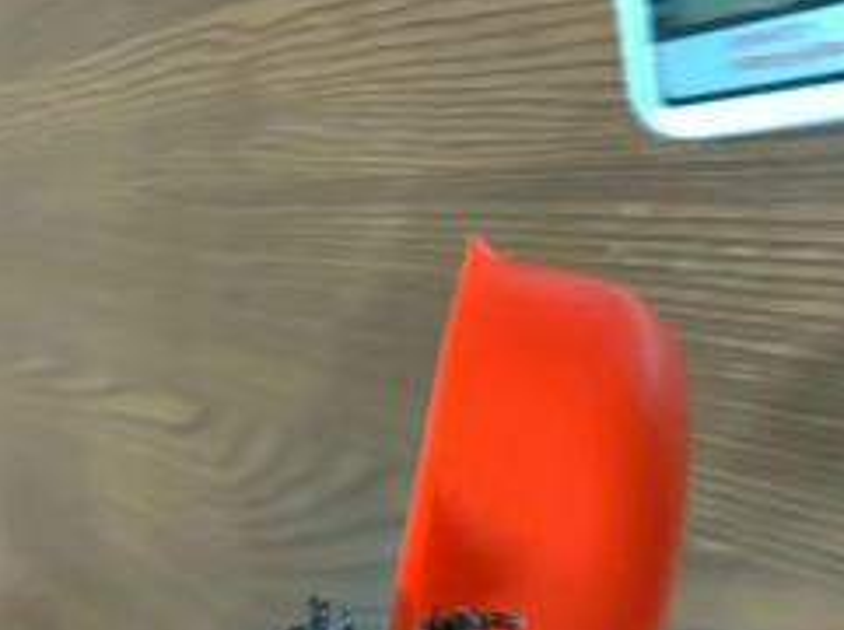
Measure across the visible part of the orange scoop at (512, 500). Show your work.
True size ≈ 2.9 cm
Endpoints: (419, 482), (680, 534)
Apparent size = √((680 − 419)² + (534 − 482)²) = 266 px
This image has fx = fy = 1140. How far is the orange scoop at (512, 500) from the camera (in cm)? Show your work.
Depth = focal length × true size / apparent size = 1140 × 2.9 / 266 = 12.4 cm
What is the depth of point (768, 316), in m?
0.247
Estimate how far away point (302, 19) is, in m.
0.400
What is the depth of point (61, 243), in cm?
61.0
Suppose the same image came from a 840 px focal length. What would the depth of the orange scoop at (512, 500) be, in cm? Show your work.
Depth = focal length × true size / apparent size = 840 × 2.9 / 266 = 9.2 cm
